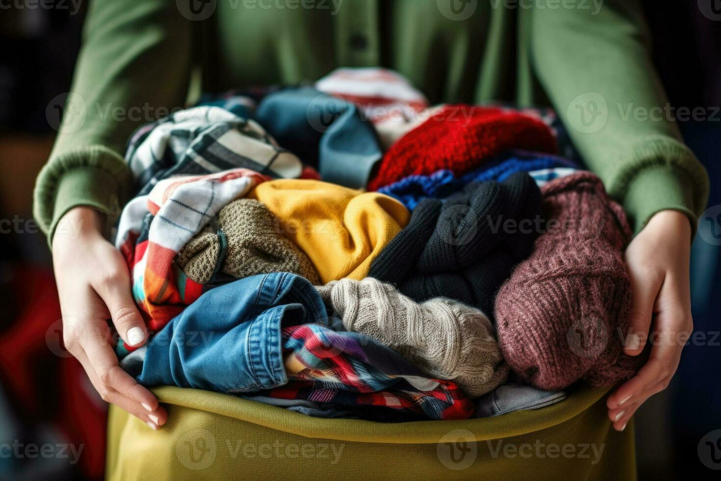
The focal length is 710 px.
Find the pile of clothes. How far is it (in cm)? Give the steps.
Position in the image: (372, 252)
Endpoints: (119, 224), (628, 281)
Size in pixels = √((628 - 119)² + (281 - 224)²) = 512 px
Physical size ≈ 35.8 cm
Depth = focal length × physical size / size in pixels = 710 × 35.8 / 512 = 49.6 cm
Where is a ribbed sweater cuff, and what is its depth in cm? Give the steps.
Position in the image: (665, 183)
Endpoints: (624, 208), (699, 162)
Size in pixels = √((699 - 624)² + (208 - 162)²) = 88 px
Physical size ≈ 7.3 cm
Depth = focal length × physical size / size in pixels = 710 × 7.3 / 88 = 58.9 cm
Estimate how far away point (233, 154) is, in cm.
57.9
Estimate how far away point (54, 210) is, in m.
0.595
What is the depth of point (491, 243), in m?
0.504
